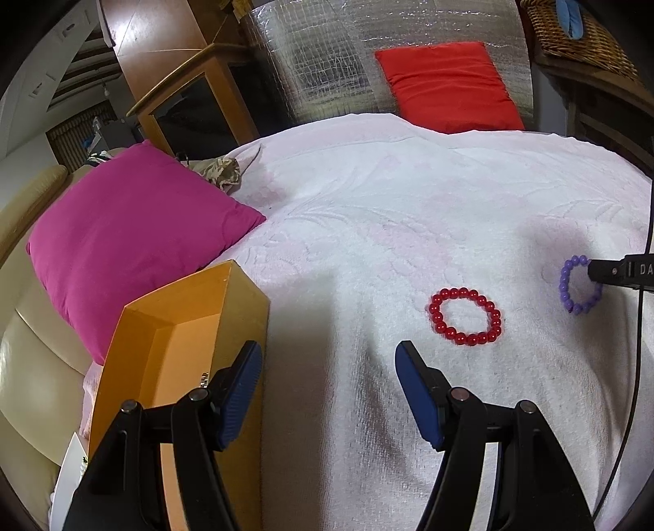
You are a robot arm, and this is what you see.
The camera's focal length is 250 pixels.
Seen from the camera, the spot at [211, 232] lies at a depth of 360 mm.
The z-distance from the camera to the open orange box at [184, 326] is 266 mm.
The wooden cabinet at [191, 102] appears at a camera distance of 591 mm.
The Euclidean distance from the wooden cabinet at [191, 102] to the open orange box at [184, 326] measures 782 mm.
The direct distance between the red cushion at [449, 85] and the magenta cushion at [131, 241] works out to 861 mm.
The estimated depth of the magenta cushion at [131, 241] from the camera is 278 mm.
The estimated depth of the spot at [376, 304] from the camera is 209 mm.
